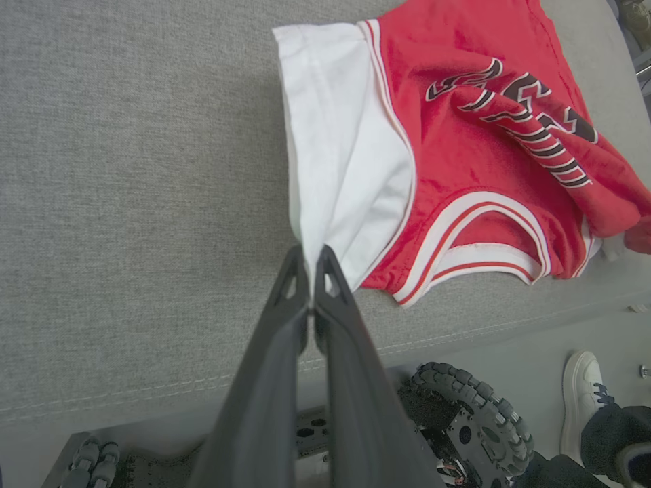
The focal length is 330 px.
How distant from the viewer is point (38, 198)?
13.0 centimetres

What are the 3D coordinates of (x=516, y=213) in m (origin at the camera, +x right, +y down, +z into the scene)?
(0.149, -0.024, 0.268)

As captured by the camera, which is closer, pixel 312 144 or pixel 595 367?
pixel 312 144

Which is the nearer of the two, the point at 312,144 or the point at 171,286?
the point at 312,144

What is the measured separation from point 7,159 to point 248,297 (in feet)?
0.409

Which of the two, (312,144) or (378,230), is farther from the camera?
(378,230)

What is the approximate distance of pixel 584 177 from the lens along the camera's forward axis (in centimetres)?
26.1

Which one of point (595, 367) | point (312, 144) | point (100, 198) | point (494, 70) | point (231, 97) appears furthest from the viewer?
point (595, 367)

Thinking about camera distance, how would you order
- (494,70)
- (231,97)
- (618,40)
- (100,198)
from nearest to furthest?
(100,198)
(231,97)
(494,70)
(618,40)

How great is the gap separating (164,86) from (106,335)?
124 millimetres

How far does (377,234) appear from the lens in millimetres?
165

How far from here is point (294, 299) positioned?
0.269 ft

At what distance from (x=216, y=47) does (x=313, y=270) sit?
0.481 ft

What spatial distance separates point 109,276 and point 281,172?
0.101 m

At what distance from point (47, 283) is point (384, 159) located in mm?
158

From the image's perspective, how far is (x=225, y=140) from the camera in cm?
17.0

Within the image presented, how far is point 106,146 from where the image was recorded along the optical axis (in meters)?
0.143

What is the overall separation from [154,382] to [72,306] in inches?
2.13

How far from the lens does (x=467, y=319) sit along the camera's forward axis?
0.883 feet

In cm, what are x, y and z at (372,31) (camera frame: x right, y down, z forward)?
(2.5, -11.3, 17.4)

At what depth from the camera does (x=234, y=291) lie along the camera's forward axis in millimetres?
174

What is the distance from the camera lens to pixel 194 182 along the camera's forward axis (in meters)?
0.162

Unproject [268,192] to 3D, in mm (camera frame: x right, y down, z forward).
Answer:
(-32, -29, 181)
